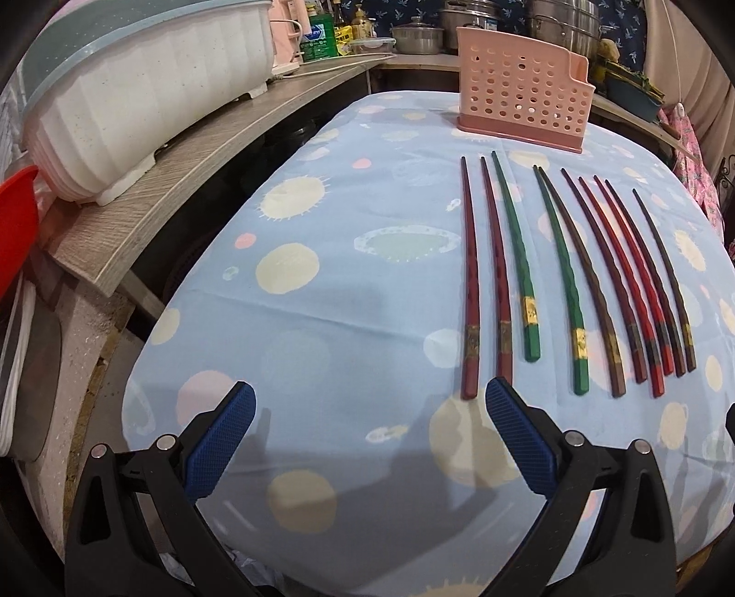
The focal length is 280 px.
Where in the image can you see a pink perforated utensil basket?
[520,112]

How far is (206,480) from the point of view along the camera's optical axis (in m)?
0.061

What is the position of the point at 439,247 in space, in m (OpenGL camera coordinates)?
(0.049, 0.035, -0.188)

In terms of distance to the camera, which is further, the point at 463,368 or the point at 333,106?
the point at 333,106

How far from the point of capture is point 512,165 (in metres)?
0.246

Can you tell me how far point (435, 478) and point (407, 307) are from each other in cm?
9.5

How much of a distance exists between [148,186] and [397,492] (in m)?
0.310

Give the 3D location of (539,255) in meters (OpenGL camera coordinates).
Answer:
(0.122, 0.030, -0.174)

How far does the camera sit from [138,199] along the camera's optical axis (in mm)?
184

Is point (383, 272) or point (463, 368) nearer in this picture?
point (463, 368)

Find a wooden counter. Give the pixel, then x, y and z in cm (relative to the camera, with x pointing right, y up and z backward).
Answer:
(184, 183), at (-15.1, 9.5, -18.3)

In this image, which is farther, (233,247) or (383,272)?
(233,247)

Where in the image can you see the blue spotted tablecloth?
(320, 321)

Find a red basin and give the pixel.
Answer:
(14,230)

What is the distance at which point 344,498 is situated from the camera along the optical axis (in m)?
0.106

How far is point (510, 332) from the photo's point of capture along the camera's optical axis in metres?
0.141

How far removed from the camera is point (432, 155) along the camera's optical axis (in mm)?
265

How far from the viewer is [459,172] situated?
242mm

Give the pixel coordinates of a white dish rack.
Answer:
[137, 92]

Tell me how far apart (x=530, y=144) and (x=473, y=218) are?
19.6 cm

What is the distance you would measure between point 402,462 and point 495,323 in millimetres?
91

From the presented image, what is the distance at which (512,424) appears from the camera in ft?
0.274
